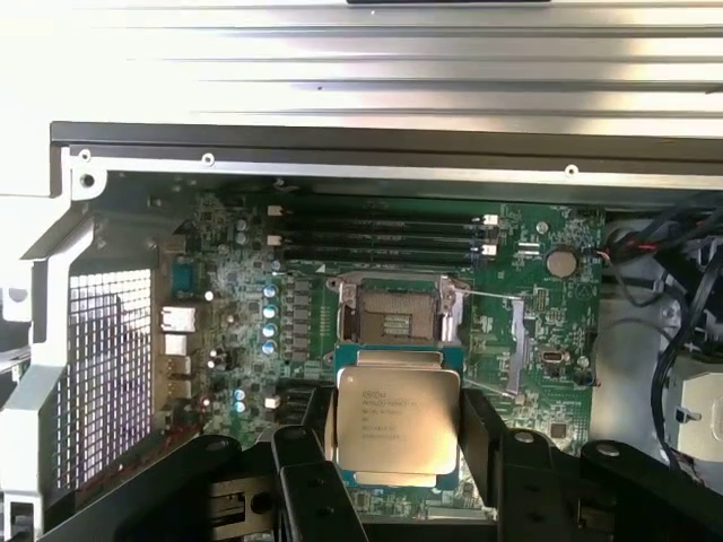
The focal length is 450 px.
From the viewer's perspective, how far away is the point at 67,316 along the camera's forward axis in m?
0.20

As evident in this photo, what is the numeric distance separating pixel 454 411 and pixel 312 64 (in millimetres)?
283

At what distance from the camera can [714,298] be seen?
11.20 inches

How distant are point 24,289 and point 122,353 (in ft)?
0.25

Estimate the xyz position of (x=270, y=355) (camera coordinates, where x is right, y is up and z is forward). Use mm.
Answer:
(-67, -59, 331)

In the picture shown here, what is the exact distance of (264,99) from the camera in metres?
0.33

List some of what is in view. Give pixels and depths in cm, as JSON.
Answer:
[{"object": "cpu", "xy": [397, 424], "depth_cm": 14.2}]

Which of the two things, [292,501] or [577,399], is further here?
[577,399]

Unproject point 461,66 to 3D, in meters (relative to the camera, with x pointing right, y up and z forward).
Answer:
(0.073, 0.153, 0.321)

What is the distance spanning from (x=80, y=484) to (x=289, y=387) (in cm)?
14.2

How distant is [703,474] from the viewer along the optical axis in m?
0.30

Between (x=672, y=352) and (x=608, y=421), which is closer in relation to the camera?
(x=672, y=352)

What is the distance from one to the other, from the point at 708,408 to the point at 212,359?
0.32 metres

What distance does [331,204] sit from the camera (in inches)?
12.64

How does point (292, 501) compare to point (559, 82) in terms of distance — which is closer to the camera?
point (292, 501)

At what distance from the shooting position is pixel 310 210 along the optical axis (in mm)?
320

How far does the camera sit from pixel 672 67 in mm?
306

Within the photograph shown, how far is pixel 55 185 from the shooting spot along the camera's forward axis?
178 mm
